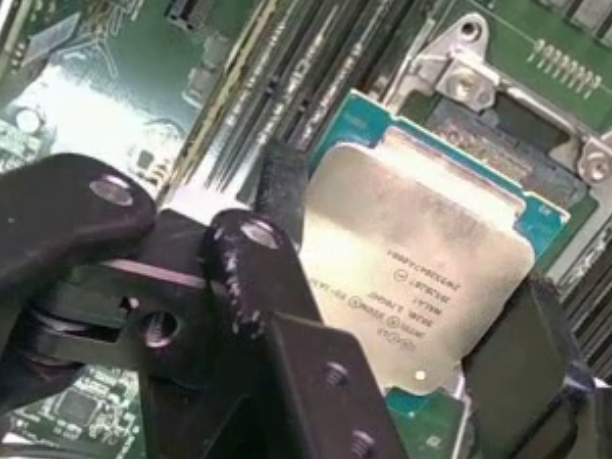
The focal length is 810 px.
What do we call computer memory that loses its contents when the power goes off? Volatile memory
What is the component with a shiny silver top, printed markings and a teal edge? A computer processor (CPU)
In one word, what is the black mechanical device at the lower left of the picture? Gripper
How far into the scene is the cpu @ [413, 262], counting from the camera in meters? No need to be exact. 0.14 meters
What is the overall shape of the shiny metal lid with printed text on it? It is roughly square with rounded corners.
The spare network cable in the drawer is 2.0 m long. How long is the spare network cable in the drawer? 2.0 m
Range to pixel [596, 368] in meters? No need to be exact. 0.26 meters
